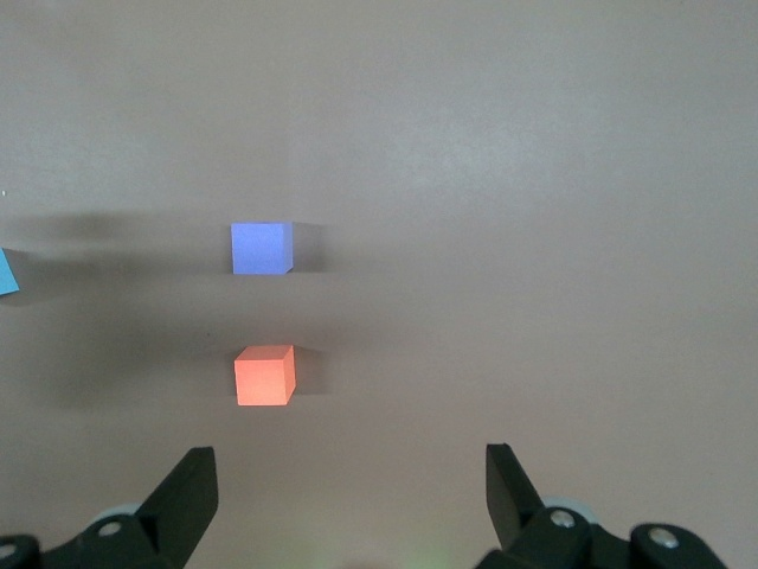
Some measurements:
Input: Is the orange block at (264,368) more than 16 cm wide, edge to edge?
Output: No
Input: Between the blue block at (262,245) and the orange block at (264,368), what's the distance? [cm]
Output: 15.1 cm
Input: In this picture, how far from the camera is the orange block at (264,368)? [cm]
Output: 56.5 cm
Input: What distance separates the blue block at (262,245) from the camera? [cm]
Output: 53.6 cm
